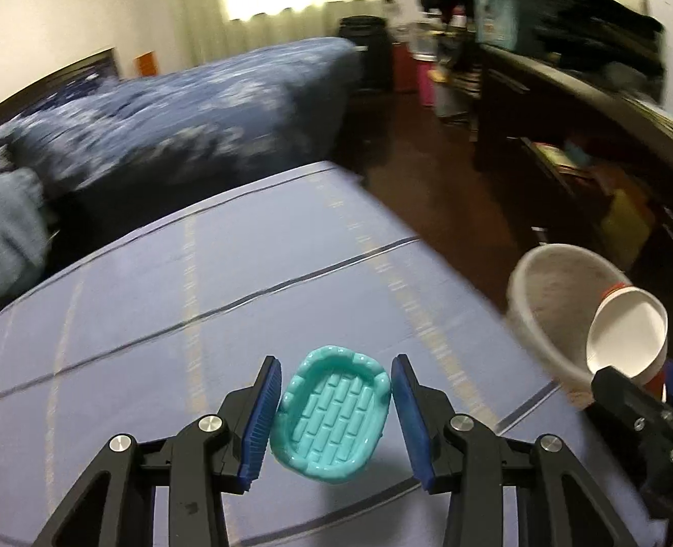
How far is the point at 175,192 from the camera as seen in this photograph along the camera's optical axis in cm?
51.2

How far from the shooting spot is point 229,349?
204 mm

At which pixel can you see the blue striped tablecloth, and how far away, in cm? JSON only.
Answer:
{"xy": [186, 301], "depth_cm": 24.0}

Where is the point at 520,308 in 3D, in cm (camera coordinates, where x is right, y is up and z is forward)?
(19.9, -3.7, 29.5)

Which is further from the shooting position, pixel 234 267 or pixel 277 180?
pixel 277 180

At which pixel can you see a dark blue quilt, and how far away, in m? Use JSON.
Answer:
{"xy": [176, 106], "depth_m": 0.550}

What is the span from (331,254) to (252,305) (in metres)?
0.078

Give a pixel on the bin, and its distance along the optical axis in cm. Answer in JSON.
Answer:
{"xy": [542, 290], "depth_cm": 40.8}

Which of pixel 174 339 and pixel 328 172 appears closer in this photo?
pixel 174 339

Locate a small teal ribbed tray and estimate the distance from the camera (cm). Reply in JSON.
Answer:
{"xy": [332, 415], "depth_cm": 10.5}

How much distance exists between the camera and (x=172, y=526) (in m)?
0.037

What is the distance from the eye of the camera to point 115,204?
53.3 centimetres

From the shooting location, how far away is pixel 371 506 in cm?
12.7

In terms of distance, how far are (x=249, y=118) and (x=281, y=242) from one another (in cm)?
31.8

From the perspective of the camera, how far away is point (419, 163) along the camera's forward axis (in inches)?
57.02

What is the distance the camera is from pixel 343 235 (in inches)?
11.00

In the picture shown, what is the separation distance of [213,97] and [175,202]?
0.755 feet

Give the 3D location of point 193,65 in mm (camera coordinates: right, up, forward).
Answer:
(-1504, 2228, 2521)

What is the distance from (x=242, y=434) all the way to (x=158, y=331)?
191mm

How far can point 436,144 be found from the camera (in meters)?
1.609

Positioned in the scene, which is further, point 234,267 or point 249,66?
point 249,66

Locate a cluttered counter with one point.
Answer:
(593, 102)
